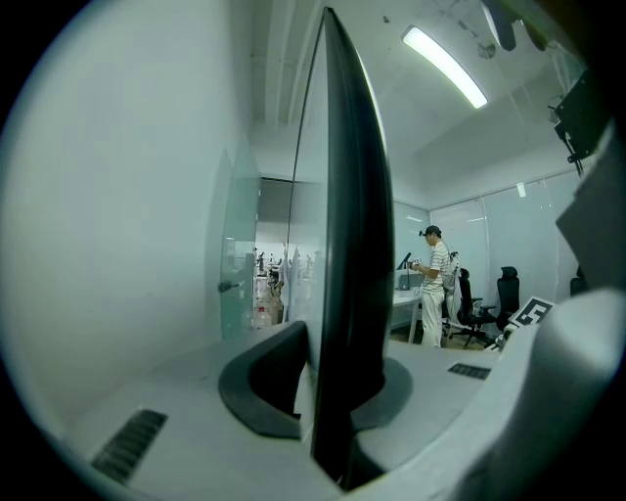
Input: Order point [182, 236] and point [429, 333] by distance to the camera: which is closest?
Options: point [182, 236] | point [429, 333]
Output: point [182, 236]
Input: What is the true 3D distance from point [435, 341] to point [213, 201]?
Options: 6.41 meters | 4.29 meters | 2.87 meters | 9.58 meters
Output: 2.87 meters
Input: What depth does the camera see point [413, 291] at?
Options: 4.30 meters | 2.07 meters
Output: 2.07 meters
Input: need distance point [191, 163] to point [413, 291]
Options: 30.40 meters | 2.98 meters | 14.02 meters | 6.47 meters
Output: 2.98 meters
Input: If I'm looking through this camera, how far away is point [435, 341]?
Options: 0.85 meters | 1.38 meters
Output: 1.38 meters
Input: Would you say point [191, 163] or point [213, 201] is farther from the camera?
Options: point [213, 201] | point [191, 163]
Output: point [213, 201]
